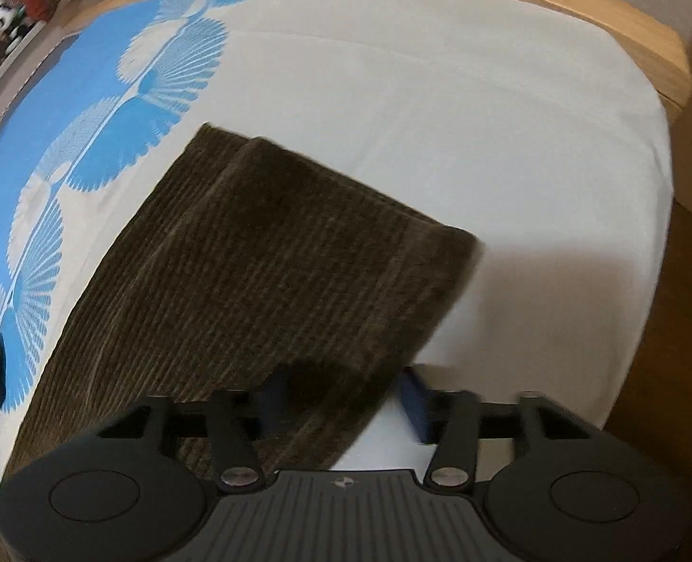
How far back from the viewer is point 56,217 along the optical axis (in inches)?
11.85

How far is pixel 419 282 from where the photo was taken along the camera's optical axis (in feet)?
0.502

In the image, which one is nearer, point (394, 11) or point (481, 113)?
point (481, 113)

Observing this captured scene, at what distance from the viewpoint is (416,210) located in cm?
18.6

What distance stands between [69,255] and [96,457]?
31.4 cm

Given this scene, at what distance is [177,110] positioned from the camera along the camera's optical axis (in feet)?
0.920

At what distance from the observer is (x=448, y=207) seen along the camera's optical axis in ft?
0.596

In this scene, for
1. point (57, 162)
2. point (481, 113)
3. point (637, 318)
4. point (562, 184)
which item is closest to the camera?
point (637, 318)

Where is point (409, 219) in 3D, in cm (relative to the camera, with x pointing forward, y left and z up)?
(17.0, -3.1, 3.0)

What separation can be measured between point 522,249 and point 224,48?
0.336m

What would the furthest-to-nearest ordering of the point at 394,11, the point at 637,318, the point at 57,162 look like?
1. the point at 57,162
2. the point at 394,11
3. the point at 637,318

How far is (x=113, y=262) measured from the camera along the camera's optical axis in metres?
0.216

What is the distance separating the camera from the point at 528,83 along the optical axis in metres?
0.192

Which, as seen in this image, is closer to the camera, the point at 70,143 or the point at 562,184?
the point at 562,184

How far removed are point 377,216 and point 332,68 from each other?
0.492 ft

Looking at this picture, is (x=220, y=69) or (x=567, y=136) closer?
(x=567, y=136)

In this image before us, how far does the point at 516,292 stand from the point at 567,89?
0.155 metres

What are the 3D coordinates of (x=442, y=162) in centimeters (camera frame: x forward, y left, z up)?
(19.1, -5.5, 6.8)

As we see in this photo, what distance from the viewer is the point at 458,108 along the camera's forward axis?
0.655ft

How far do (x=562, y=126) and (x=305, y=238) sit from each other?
0.172 meters

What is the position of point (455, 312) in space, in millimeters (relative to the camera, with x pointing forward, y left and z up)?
(161, -51, -15)

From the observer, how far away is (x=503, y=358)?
0.153 m
